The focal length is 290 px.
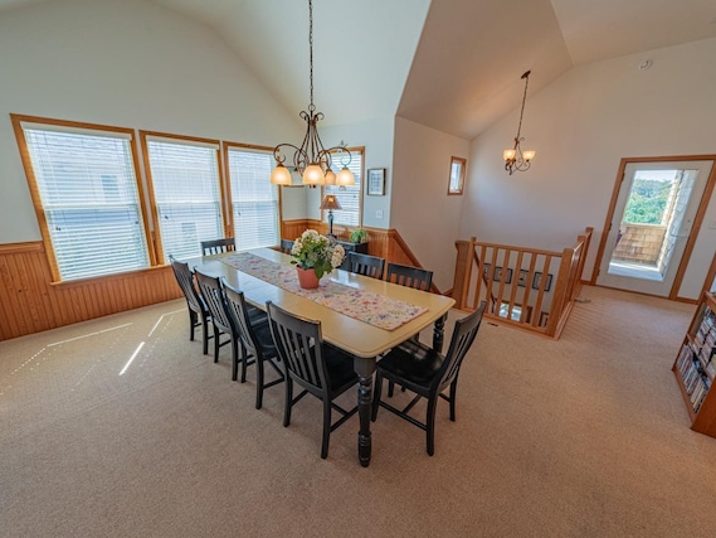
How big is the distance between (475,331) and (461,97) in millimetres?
3723

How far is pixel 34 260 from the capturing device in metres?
2.92

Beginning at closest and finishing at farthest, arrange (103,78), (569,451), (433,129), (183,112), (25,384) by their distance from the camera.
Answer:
(569,451) < (25,384) < (103,78) < (183,112) < (433,129)

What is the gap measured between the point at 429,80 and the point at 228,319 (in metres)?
3.41

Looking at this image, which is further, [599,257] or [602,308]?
[599,257]

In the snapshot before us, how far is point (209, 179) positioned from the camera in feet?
13.4

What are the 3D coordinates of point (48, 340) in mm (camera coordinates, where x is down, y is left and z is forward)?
(738, 3205, 2900)

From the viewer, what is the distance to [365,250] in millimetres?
4486

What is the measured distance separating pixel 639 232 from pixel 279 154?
598cm

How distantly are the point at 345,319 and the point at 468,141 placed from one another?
17.2ft

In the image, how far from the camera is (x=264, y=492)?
1.58 m

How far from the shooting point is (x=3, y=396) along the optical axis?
2160 millimetres

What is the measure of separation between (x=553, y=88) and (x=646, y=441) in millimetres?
5201

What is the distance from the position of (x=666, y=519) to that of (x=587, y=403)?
85cm

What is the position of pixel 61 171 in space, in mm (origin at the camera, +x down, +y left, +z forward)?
(-1014, 3105, 2930)

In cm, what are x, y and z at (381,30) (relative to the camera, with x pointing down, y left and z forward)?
(-238, -23, 291)

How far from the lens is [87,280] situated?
10.6ft

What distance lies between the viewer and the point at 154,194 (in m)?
3.59

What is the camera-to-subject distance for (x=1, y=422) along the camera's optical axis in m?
1.93

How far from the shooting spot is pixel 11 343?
283 cm

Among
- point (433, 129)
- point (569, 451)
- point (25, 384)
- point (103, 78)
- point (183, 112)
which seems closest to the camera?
point (569, 451)

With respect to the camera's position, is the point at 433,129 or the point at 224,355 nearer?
the point at 224,355
